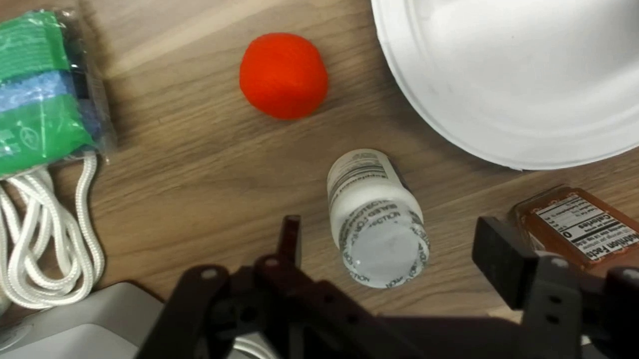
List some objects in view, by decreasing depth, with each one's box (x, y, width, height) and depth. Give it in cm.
1. white rope: [0, 154, 105, 155]; 24.2 cm
2. white plate: [372, 0, 267, 170]; 21.4 cm
3. brown sauce bottle: [513, 186, 126, 91]; 20.8 cm
4. green plastic package: [0, 11, 95, 165]; 18.2 cm
5. red ball: [240, 33, 88, 87]; 16.7 cm
6. white pill bottle: [327, 149, 103, 139]; 15.7 cm

